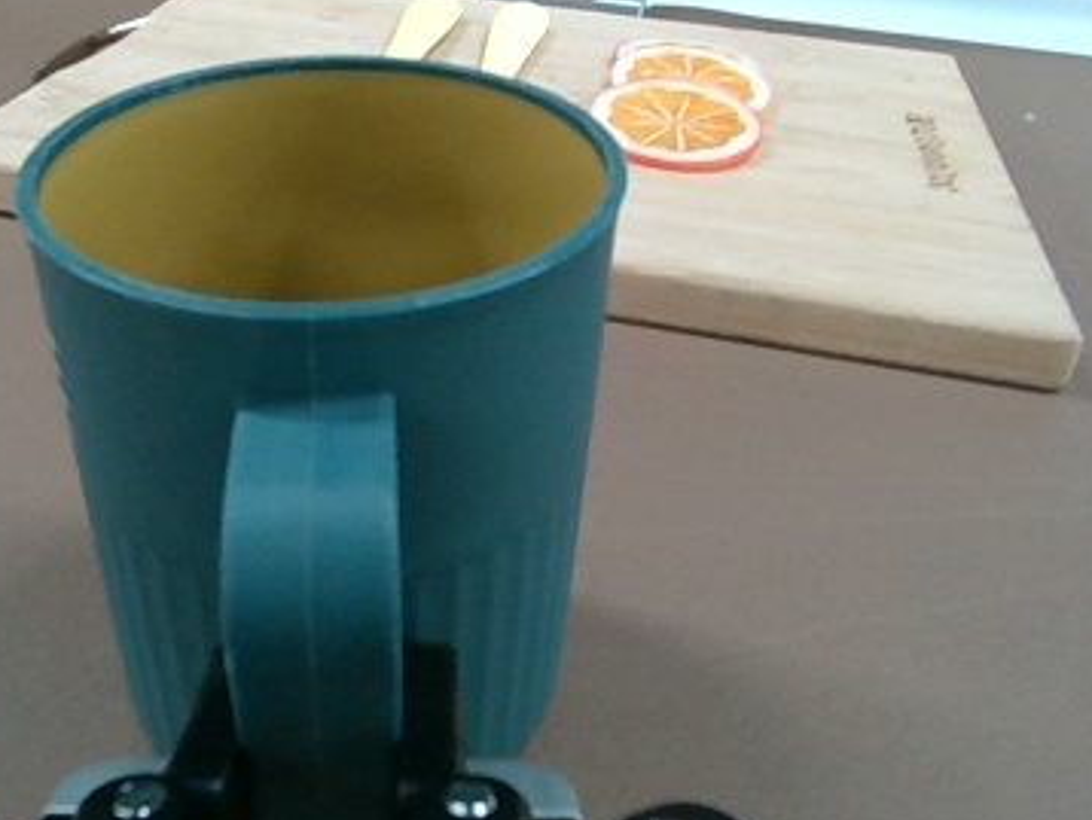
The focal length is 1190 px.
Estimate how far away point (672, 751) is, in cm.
20.2
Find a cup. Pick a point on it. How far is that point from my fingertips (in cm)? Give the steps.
Where the fingertips would meet: at (331, 761), depth ≈ 16.4 cm
Cup: at (324, 269), depth ≈ 20.6 cm
Ahead = object depth - fingertip depth = 20.6 - 16.4 = 4.2 cm
Right of the fingertips ≈ -0.4 cm
Down from the fingertips ≈ -7.0 cm
Distance = sqrt(ahead^2 + right^2 + down^2) = sqrt(4.2^2 + (-0.4)^2 + (-7.0)^2) = 8.2 cm
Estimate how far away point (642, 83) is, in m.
0.419
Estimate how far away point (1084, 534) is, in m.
0.257
